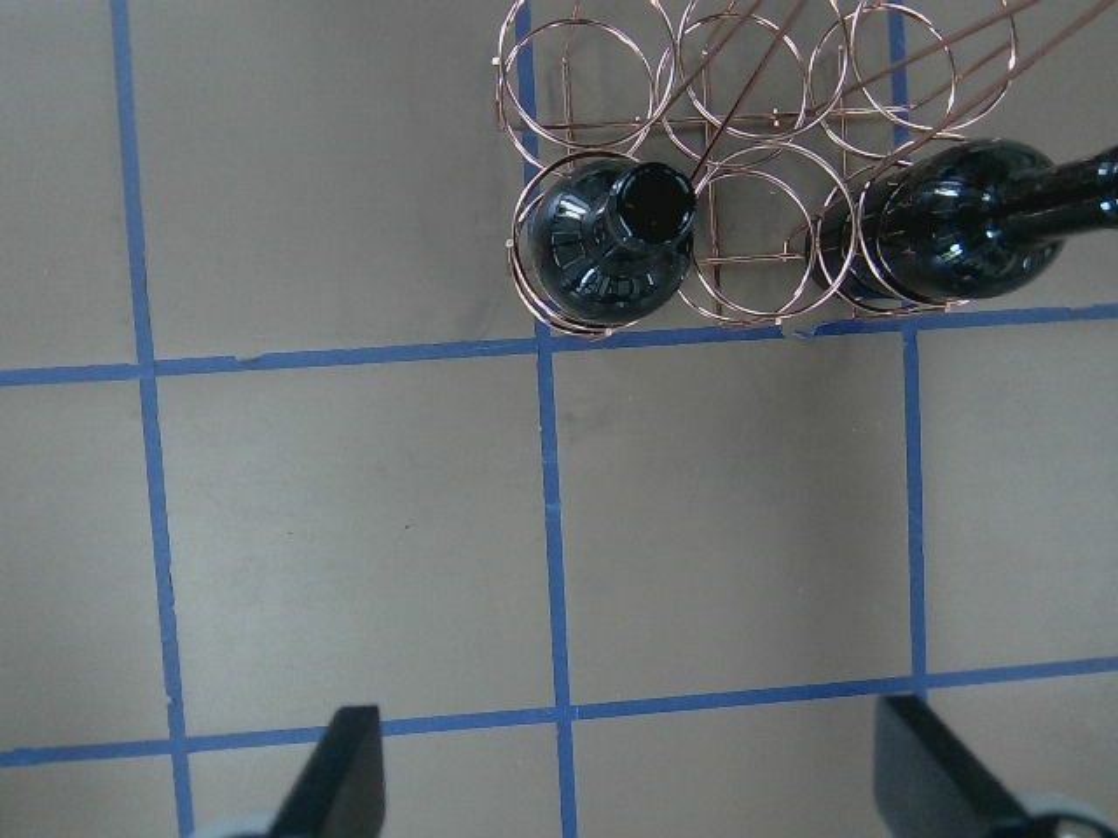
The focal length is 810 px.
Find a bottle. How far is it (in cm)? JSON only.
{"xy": [612, 227], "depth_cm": 26.3}
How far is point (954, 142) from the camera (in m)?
0.524
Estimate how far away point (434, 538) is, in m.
0.516
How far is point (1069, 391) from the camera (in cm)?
53.9
